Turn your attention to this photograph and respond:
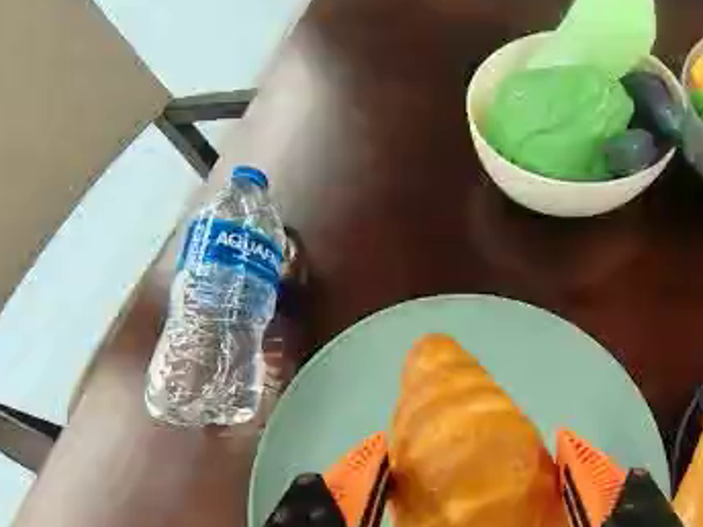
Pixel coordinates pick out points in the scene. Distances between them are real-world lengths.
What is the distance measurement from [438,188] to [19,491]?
1137 mm

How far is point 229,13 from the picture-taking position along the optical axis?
195.9cm

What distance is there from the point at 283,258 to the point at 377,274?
6.9 cm

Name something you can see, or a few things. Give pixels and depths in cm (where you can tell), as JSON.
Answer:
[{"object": "clear plastic bottle", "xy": [217, 317]}, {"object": "dark brown wooden table", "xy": [401, 62], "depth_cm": 53.8}]

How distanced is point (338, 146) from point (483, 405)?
1.151ft

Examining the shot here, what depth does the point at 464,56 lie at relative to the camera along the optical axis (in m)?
0.527

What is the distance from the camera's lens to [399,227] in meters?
0.420

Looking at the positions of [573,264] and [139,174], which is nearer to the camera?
[573,264]

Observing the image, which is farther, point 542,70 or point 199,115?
point 199,115

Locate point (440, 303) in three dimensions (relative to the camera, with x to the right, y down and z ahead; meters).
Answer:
(0.062, 0.027, 0.350)

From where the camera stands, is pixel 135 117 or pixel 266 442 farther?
pixel 135 117

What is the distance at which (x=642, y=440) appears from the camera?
257mm

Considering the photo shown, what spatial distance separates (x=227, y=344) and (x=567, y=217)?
0.895ft

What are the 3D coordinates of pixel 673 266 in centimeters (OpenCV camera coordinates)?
(24.6, -0.4, 34.2)

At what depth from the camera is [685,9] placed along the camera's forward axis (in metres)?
0.512

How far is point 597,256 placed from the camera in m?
0.363

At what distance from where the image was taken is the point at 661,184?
0.388 m

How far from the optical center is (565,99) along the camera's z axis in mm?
332
